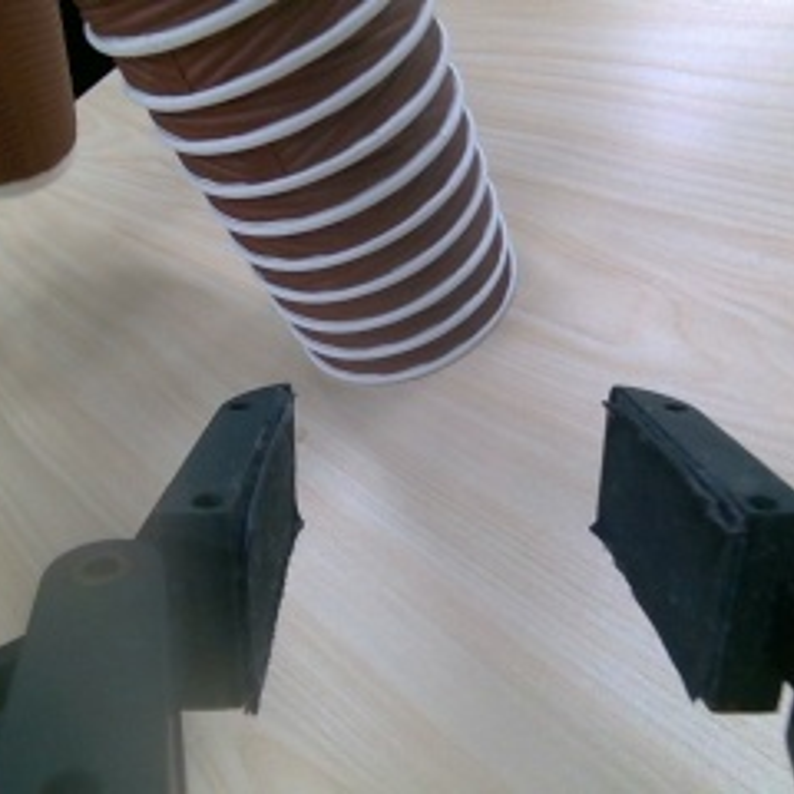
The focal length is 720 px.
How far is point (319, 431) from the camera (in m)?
0.25
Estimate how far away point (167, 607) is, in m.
0.06
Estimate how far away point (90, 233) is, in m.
0.40
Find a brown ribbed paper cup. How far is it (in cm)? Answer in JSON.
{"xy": [302, 94], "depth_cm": 17.1}
